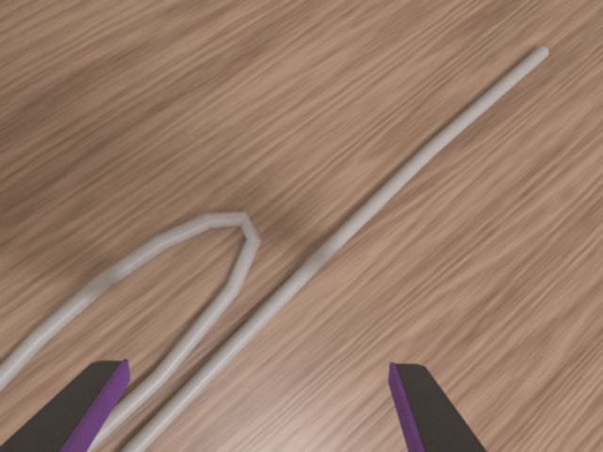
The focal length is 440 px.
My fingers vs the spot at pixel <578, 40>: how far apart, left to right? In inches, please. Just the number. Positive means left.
-4.9
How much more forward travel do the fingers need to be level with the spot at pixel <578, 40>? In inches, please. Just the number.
4.3
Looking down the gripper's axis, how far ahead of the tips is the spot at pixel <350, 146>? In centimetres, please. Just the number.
7.1
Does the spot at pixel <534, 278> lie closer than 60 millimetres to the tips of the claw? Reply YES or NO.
NO.
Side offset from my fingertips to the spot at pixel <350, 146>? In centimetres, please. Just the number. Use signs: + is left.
-2.7
